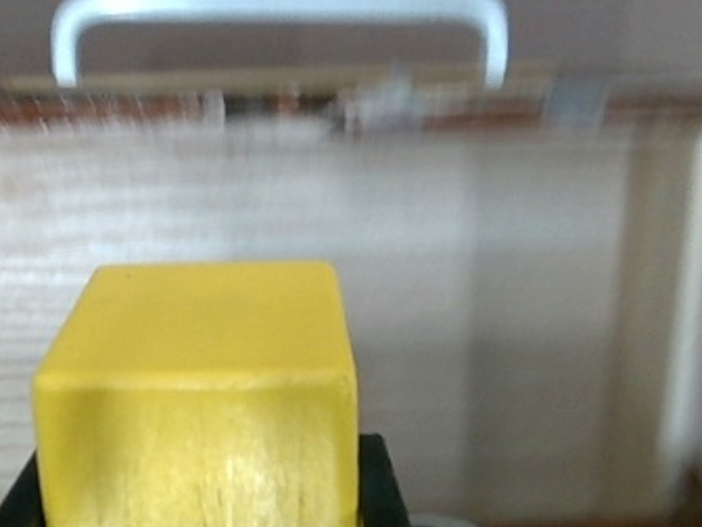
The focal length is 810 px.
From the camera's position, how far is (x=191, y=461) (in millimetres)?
126

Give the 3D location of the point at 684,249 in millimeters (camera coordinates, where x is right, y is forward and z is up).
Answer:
(135, 346, 6)

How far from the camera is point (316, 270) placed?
162 mm

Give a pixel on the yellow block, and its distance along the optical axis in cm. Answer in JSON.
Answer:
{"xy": [195, 448], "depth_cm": 12.5}

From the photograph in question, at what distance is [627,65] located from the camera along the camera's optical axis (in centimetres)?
46.5

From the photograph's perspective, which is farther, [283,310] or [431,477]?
[431,477]

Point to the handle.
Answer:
[281,7]

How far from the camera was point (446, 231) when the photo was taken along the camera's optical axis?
1.180 ft

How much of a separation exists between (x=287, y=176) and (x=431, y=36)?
152 millimetres

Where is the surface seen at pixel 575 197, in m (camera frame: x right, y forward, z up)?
(0.097, 0.361, 0.029)

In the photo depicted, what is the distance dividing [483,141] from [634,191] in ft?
0.233

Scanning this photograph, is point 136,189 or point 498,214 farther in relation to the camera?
point 498,214

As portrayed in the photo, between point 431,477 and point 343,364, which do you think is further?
point 431,477

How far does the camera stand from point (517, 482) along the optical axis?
1.350 ft

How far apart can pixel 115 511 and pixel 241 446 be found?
23 millimetres

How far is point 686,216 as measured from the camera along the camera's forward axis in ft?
1.127

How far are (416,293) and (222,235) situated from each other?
0.091 meters

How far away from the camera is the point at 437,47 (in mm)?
443

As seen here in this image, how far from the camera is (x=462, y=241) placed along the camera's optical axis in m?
0.362
